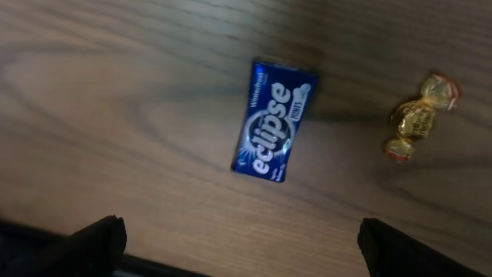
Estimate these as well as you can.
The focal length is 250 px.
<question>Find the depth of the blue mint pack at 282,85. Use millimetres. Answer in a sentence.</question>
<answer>Along the camera's viewing axis, the blue mint pack at 282,85 is 153mm out.</answer>
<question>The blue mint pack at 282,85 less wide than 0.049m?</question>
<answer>yes</answer>
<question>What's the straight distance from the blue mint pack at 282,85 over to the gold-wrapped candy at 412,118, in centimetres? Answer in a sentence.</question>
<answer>The distance of the blue mint pack at 282,85 from the gold-wrapped candy at 412,118 is about 8.5cm.</answer>
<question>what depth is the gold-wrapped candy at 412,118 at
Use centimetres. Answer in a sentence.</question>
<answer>The range from the camera to the gold-wrapped candy at 412,118 is 15.8cm.</answer>
